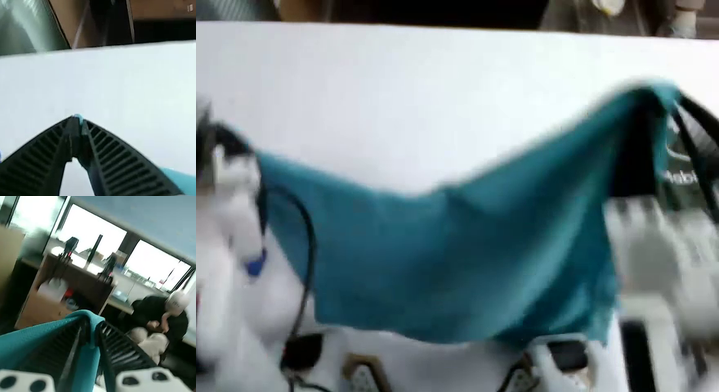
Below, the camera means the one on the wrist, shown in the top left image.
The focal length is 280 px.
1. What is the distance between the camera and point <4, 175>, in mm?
92
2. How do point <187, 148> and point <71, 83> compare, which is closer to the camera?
point <187, 148>
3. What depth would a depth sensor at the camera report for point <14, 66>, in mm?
622
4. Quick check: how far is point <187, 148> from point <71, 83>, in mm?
248
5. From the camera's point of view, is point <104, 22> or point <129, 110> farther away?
point <104, 22>
